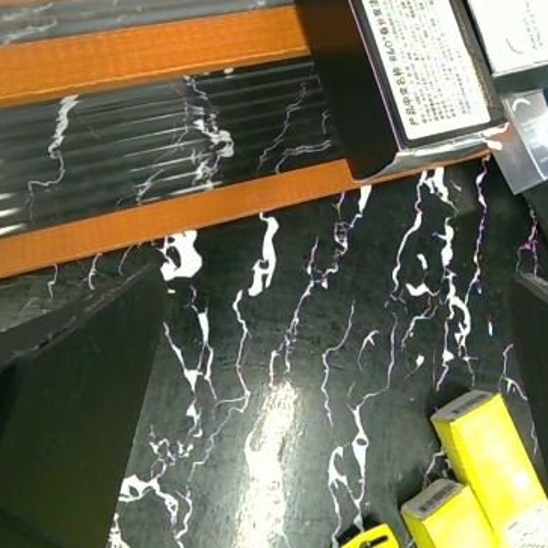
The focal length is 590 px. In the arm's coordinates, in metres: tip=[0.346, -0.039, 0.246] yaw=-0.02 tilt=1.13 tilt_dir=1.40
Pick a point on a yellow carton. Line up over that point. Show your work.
Yellow carton: at (476, 431)
Spot straight below the gripper: (229, 326)
Offset right in the picture ≈ 0.152 m
Offset up in the picture ≈ -0.062 m
Picture right, in the arm's axes = (cos(yaw), sin(yaw)) = (cos(-0.02), sin(-0.02)) = (1.000, -0.020)
Picture up, in the arm's axes = (-sin(yaw), cos(yaw)) = (0.020, 1.000)
Move = offset right × picture right + offset up × picture up = 0.152 × (1.000, -0.020) + (-0.062) × (0.020, 1.000) = (0.151, -0.065) m
New position = tip + move = (0.346, -0.039) + (0.151, -0.065) = (0.497, -0.104) m
Distance to move = √(0.151² + (-0.065)²) = 0.164 m
Lined up before moving (within 0.02 m)? 0.164 ≥ 0.02, so no
